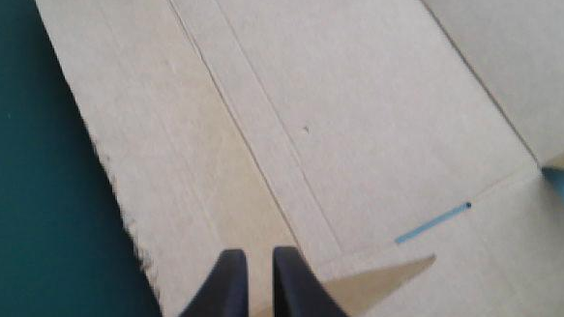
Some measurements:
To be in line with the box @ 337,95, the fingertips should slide 0.058 meters right.
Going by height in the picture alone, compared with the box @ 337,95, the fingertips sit lower.
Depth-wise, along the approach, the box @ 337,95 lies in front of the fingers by 0.228 meters.
